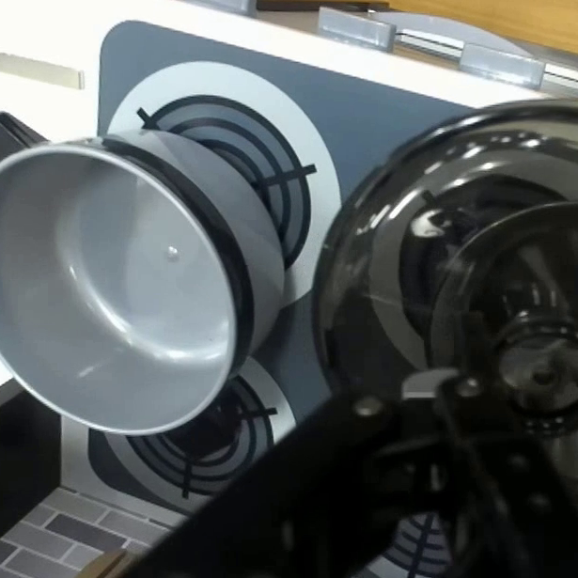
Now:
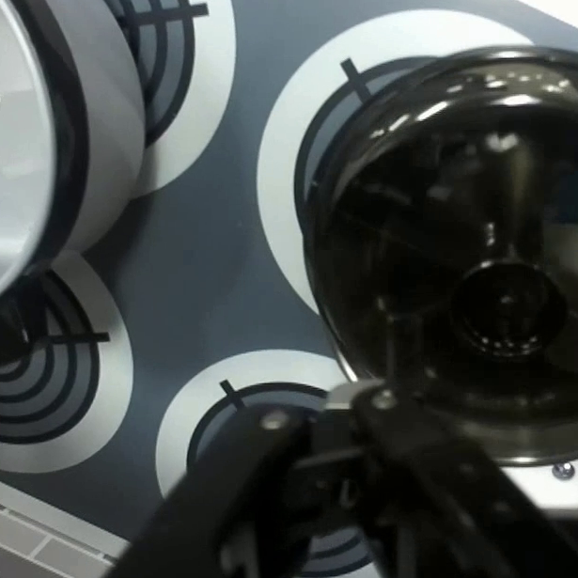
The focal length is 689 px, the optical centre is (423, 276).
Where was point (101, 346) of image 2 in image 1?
[272, 420]
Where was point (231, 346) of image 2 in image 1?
hidden
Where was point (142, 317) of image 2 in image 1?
[300, 394]
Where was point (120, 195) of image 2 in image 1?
[274, 309]
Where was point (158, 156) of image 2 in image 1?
[294, 276]
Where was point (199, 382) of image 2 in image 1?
hidden
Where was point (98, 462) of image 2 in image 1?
hidden
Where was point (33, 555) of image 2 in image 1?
out of view
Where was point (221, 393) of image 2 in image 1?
hidden
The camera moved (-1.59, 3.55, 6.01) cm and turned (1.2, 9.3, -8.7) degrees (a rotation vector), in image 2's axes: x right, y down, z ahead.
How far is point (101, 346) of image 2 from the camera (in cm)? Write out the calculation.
In image 1: (272, 420)
Lens distortion: small
With the camera's turn undone = (272, 420) rotated by (-1.2, -9.3, 8.7) degrees = (126, 408)
Shift in y = 408 - 346 = 62 px
Pixels from centre = 408 - 276 = 132 px
Depth = (focal length · move down - pixels from centre · move ahead) / shift = (689 · 3.55 - 132 · 6.01) / 62 = (2445.95 - 793.32) / 62 = 1652.63 / 62 = 26.7 cm
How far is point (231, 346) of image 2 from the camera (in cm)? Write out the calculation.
In image 1: hidden, so can't triangulate
Depth by eye ≈ 26.1 cm
